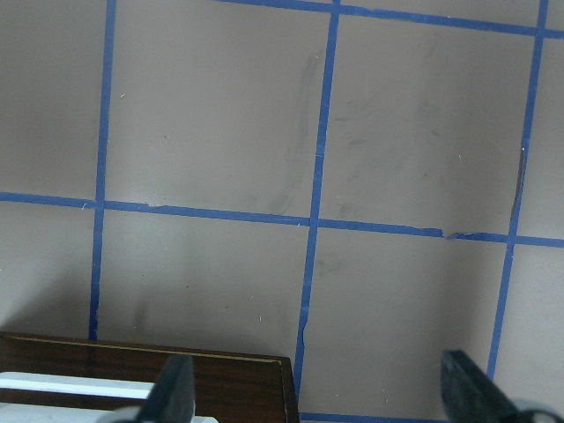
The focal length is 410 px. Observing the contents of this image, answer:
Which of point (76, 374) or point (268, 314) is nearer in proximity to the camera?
point (76, 374)

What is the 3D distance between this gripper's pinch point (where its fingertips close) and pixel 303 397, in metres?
0.374

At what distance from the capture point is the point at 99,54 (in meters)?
0.446

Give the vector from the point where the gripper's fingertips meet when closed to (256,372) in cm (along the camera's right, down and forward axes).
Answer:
(-4.5, 12.0, 28.8)

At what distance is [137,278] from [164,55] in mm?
253

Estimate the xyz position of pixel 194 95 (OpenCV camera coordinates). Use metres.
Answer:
(-0.104, -0.127, 0.454)

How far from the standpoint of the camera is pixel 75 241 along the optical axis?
464mm

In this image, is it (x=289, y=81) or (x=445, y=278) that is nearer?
(x=289, y=81)

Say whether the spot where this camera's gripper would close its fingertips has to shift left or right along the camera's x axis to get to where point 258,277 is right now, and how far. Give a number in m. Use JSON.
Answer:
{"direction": "left", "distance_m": 0.044}

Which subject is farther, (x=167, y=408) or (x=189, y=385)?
(x=189, y=385)

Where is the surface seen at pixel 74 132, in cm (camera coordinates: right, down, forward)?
(-23.7, -8.5, 45.2)

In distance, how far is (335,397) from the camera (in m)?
0.495

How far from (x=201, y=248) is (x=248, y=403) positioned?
17.4cm

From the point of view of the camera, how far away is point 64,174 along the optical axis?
45.6 cm

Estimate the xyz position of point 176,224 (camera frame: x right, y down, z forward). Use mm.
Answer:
(-127, 18, 467)

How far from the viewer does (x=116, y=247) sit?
0.467m

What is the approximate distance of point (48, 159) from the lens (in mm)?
454

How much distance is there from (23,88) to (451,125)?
48.2 centimetres

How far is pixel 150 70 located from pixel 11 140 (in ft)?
0.569

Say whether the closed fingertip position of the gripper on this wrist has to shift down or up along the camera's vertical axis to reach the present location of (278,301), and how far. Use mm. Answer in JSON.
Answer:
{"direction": "down", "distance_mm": 50}

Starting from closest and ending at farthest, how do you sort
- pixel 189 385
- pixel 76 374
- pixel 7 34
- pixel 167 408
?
1. pixel 167 408
2. pixel 189 385
3. pixel 76 374
4. pixel 7 34

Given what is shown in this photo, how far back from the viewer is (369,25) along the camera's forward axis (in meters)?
0.455

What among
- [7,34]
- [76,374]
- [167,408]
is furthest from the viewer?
[7,34]

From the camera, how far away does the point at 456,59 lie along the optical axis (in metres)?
0.463

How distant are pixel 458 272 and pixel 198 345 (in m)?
0.321

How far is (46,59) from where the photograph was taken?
1.455ft

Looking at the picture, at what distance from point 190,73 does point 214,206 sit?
0.150 metres
